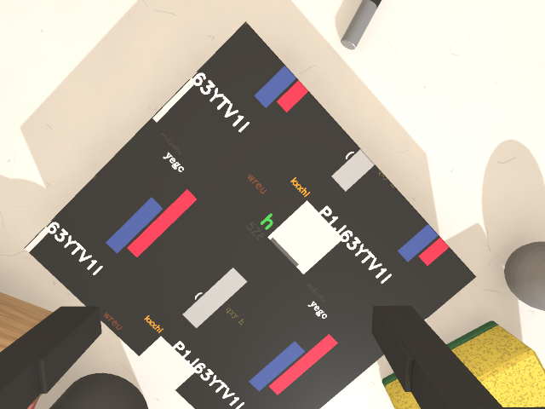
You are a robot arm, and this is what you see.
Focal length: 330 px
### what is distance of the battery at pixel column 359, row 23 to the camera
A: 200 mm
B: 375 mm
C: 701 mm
A

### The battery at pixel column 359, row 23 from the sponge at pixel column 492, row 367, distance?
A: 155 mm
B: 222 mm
B

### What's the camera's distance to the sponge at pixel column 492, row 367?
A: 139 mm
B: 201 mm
B

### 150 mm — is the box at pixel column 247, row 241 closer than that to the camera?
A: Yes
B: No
B

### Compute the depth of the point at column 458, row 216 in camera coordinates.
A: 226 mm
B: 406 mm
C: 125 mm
A

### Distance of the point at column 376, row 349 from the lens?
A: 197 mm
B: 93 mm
A

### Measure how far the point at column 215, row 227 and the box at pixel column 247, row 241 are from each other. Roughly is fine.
19 mm

